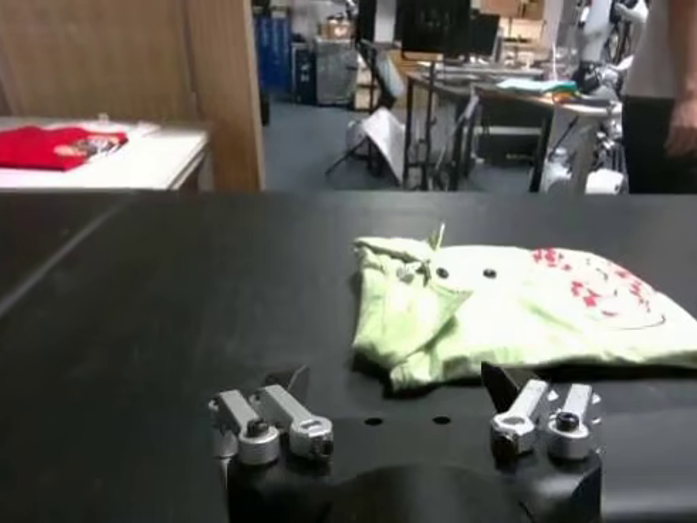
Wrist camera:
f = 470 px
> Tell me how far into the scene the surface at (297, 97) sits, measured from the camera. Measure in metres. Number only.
6.734
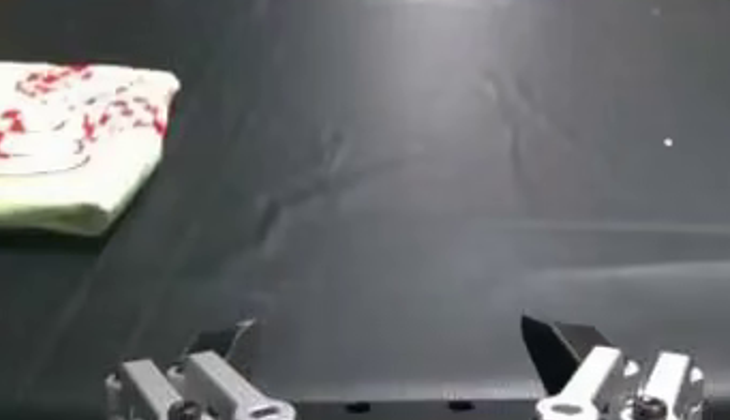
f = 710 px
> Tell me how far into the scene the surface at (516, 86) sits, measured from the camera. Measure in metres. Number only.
0.568
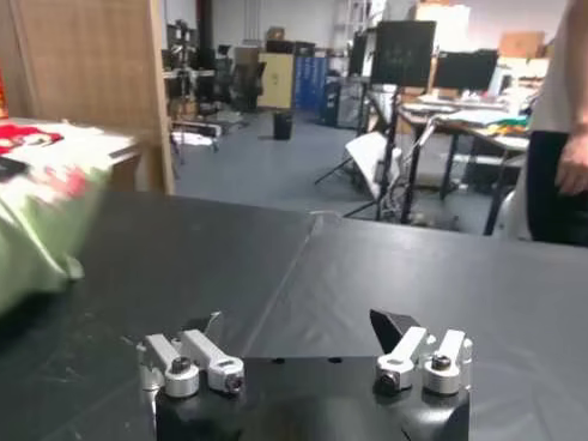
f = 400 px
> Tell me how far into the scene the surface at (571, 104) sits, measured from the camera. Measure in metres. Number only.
0.862
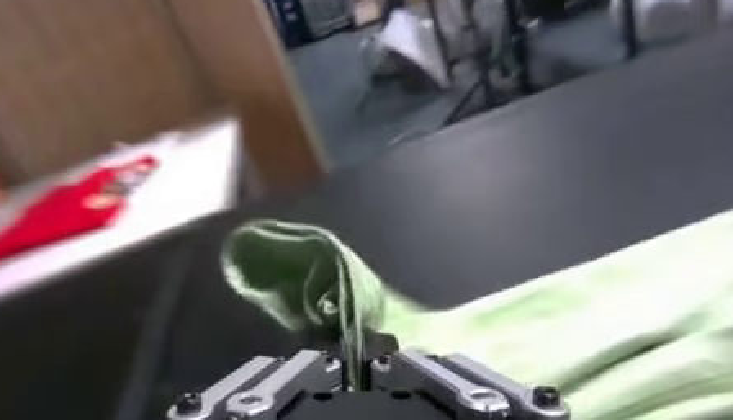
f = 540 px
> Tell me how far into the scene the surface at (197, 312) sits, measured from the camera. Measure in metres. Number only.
0.451
